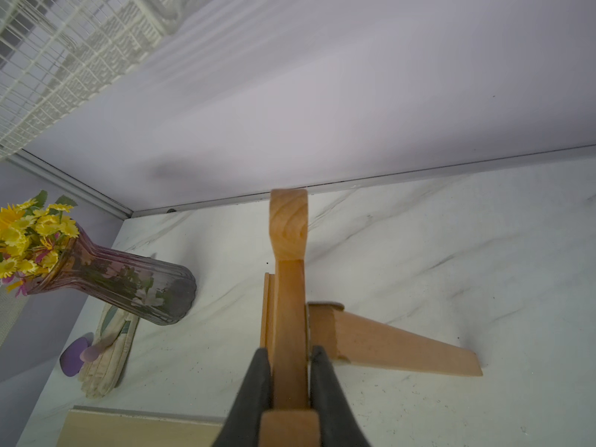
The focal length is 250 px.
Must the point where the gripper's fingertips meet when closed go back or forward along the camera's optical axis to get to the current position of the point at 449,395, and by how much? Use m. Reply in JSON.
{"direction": "forward", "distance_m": 0.158}

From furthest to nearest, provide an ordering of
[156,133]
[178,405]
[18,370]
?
[18,370]
[156,133]
[178,405]

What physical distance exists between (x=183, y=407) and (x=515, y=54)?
569mm

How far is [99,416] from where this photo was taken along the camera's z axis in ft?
1.424

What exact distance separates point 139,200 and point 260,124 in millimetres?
500

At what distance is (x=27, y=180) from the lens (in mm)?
572

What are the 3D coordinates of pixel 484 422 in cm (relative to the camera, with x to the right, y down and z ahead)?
(16.7, 16.7, 23.7)

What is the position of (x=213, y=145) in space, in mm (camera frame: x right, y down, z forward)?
(-146, -126, 424)

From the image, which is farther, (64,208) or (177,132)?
(177,132)

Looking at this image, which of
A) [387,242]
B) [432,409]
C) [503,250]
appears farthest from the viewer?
[387,242]

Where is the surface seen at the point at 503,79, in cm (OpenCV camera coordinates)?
(20.6, -13.5, 25.8)

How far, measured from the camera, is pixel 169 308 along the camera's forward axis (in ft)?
1.374

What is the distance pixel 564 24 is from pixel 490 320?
0.252m

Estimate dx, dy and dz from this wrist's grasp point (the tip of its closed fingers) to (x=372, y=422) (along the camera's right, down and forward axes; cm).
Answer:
(8.1, 14.6, 17.5)

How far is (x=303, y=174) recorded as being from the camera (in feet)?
1.458

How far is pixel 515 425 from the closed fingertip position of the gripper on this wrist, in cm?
25.8

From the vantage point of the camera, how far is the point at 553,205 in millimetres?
282

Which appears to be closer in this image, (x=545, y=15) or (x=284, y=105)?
(x=545, y=15)

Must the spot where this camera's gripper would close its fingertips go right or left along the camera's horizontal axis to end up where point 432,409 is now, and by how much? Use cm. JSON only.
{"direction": "right", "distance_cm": 13.5}

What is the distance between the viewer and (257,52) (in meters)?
0.275

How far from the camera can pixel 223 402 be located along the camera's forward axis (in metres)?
0.352

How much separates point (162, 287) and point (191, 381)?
14.4 centimetres

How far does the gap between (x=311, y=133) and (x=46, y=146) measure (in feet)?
1.967

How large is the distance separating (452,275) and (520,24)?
0.227 m

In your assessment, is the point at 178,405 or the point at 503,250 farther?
the point at 178,405

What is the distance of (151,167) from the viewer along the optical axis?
519mm

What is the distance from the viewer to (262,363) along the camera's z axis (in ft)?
0.242
